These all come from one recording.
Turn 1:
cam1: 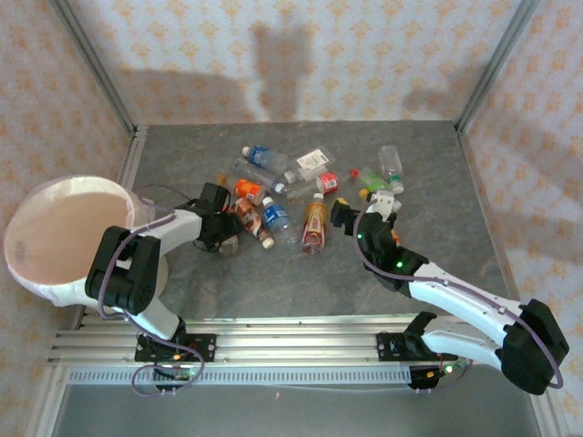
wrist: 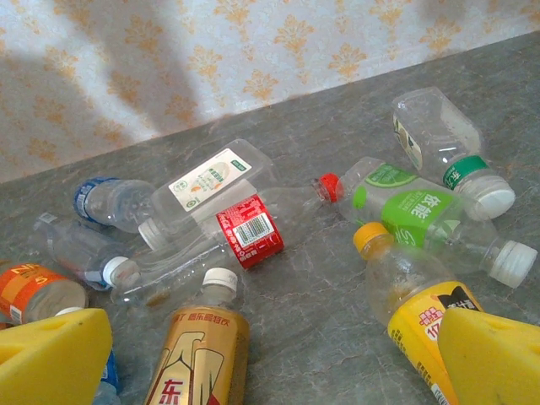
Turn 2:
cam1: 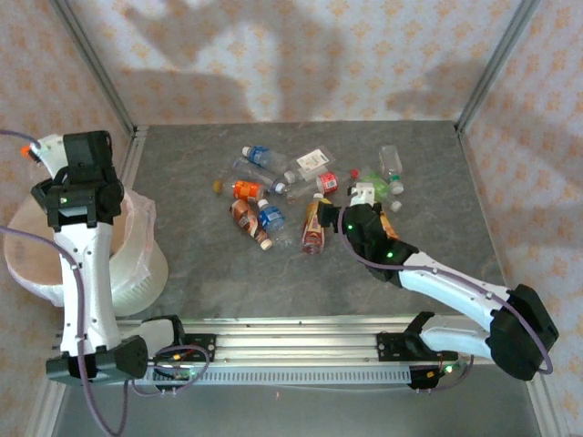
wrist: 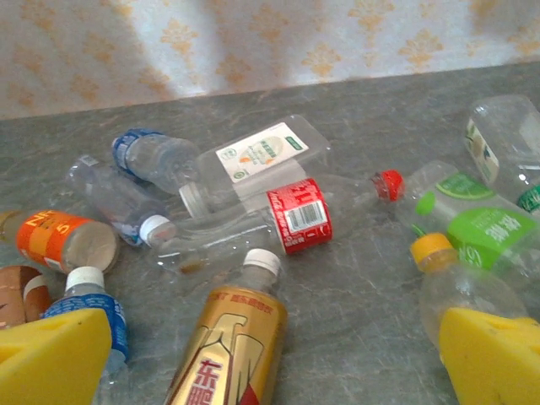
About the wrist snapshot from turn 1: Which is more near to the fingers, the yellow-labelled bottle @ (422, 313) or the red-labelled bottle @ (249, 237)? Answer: That would be the yellow-labelled bottle.
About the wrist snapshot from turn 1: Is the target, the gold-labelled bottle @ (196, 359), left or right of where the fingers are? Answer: It's left for the gold-labelled bottle @ (196, 359).
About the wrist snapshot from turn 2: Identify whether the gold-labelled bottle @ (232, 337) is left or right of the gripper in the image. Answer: For the gold-labelled bottle @ (232, 337), it's left.
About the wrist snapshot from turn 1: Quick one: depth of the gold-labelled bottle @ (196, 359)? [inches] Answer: It's roughly 8.8 in from the lens.
